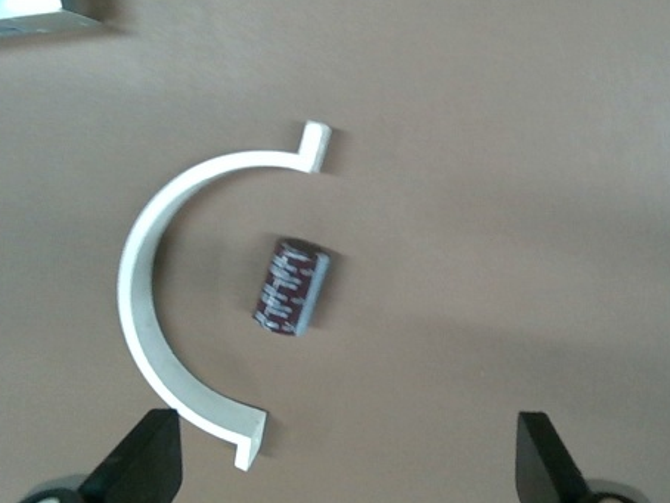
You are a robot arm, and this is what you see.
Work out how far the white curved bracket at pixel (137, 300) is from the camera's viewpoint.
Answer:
About 13.0 inches from the camera.
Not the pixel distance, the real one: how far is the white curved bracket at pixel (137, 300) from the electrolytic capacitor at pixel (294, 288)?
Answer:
About 3.7 inches.
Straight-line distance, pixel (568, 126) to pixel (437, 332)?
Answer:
Somewhere around 5.3 inches.
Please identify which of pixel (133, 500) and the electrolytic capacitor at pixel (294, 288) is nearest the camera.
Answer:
The closer one is pixel (133, 500).
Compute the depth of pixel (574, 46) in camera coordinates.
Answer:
Close to 11.1 inches.
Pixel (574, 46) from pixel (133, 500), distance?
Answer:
Close to 10.9 inches.
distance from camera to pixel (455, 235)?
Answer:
Pixel (455, 235) sits about 12.3 inches away.
